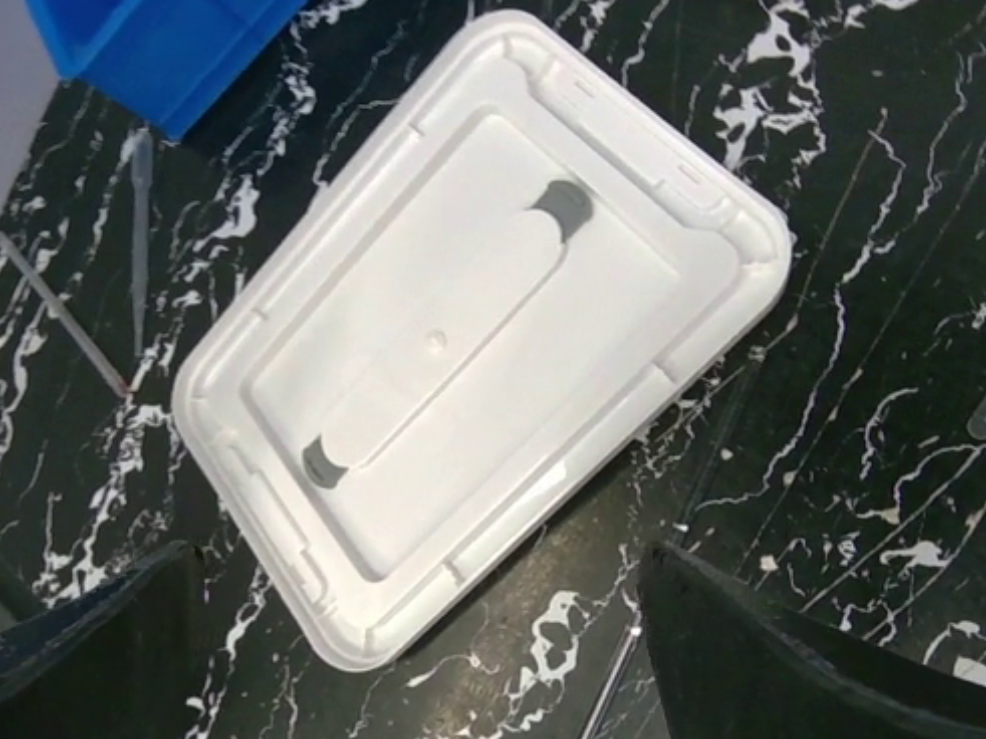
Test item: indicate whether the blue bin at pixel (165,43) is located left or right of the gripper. Left.
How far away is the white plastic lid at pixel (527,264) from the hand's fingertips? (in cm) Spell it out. Twenty-seven centimetres.
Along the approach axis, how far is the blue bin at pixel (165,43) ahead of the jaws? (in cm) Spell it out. Forty centimetres.
